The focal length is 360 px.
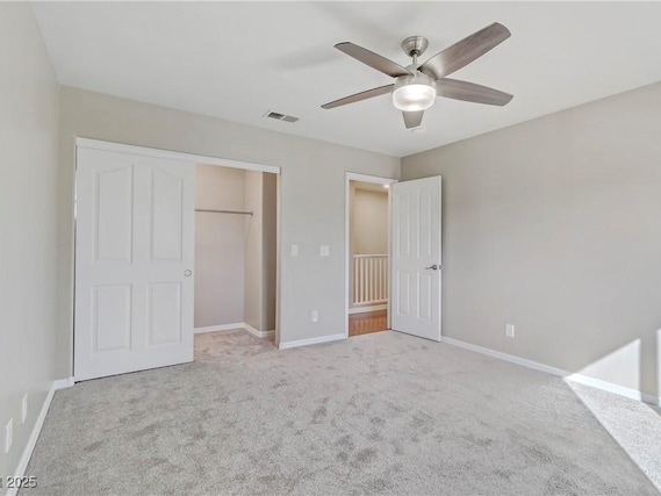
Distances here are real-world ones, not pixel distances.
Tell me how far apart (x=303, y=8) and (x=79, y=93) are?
227 centimetres

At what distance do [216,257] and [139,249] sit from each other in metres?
1.63

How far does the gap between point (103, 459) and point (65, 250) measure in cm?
182

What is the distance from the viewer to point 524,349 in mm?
3567

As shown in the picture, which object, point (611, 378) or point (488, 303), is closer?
point (611, 378)

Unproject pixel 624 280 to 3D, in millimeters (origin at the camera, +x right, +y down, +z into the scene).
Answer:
(2442, 271, 2869)

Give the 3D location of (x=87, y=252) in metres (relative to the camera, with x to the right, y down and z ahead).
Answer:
(-2.10, 0.04, 3.16)

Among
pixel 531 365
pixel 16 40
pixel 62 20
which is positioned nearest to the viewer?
pixel 16 40

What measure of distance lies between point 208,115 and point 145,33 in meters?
1.41

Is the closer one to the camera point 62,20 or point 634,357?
point 62,20

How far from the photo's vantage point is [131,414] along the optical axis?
2.55 meters

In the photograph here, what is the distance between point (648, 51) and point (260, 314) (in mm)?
4419

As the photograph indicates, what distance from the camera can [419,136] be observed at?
13.7 feet

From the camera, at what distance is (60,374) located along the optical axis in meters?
3.03

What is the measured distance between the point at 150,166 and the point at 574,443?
13.0ft

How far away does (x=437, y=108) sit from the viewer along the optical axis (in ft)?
10.9

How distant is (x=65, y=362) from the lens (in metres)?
3.05

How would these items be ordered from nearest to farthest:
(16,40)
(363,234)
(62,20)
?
1. (16,40)
2. (62,20)
3. (363,234)

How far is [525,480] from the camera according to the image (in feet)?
5.89

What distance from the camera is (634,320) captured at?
2.81 metres

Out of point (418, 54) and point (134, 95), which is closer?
point (418, 54)

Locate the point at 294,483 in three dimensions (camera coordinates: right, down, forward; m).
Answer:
(-0.18, 1.19, 1.81)

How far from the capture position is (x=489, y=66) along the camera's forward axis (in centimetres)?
253
